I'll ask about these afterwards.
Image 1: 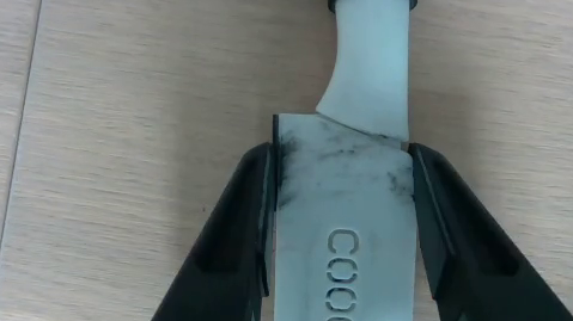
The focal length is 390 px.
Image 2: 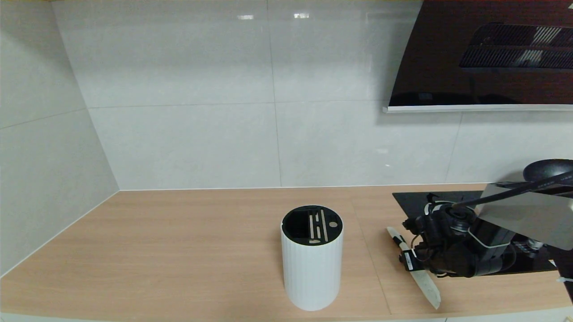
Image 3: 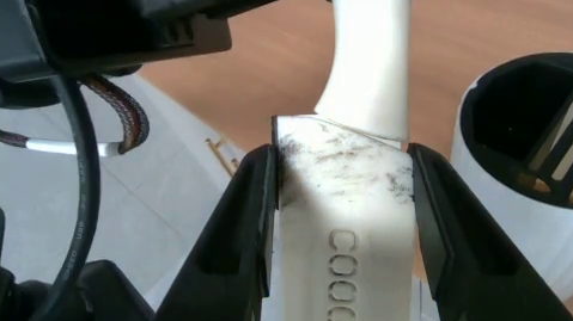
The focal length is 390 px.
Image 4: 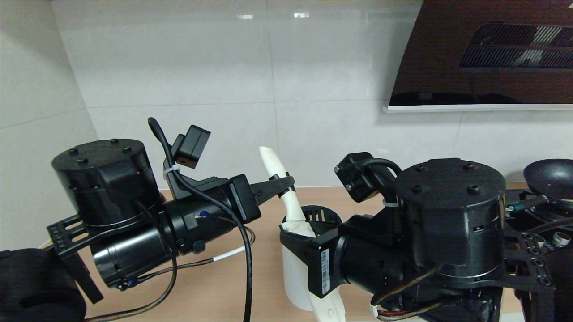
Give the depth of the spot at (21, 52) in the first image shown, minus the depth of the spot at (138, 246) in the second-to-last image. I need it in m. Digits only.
-1.115
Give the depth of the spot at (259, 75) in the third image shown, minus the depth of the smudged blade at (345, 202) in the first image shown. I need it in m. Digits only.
0.619
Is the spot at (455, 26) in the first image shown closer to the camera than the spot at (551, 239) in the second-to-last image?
yes
